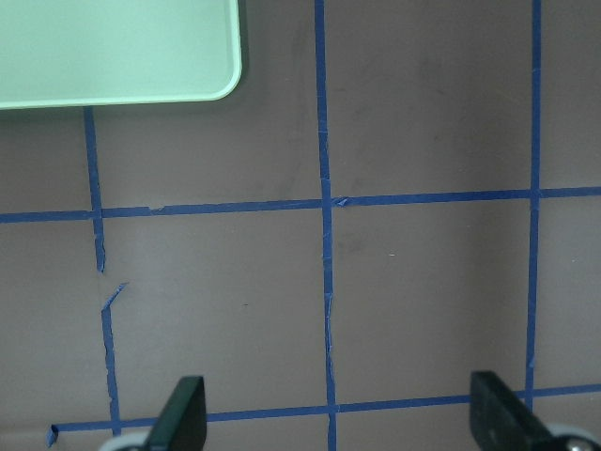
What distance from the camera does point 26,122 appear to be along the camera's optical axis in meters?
0.443

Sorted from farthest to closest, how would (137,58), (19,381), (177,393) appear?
(19,381) > (137,58) > (177,393)

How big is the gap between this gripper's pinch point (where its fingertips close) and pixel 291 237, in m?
0.319

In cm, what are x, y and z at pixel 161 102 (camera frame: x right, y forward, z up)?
(-14.4, 45.0, 12.8)

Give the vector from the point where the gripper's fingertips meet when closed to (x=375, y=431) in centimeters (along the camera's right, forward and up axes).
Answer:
(7.3, 34.8, -18.1)

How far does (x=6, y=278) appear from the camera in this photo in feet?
1.509

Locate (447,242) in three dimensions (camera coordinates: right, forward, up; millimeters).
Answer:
(163, 488, -18)

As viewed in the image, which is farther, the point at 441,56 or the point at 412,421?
the point at 412,421

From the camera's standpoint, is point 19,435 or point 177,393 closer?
point 177,393

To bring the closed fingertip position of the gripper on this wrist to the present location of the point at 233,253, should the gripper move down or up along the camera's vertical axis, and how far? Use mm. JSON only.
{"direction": "up", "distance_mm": 29}

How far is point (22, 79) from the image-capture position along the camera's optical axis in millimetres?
436

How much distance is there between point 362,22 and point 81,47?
286 millimetres

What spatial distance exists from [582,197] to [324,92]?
1.034 ft

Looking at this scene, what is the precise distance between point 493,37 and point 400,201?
0.200m

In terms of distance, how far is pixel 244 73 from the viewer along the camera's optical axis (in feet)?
1.481

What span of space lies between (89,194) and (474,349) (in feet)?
1.508

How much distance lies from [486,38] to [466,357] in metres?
0.354

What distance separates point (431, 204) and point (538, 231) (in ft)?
0.424

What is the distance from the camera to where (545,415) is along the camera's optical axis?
52.1 cm

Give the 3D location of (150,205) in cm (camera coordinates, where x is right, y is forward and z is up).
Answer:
(-16.0, 46.1, 2.3)

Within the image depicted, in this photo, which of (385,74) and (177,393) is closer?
(177,393)

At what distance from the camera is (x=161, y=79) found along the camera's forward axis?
445 mm

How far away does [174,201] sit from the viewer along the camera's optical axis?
46.3 cm

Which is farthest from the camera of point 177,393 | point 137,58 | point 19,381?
point 19,381

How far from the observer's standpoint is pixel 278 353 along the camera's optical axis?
1.605ft

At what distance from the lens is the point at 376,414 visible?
1.660 ft

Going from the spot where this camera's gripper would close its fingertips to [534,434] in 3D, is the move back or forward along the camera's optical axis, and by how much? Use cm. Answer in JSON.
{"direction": "back", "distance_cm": 5.1}
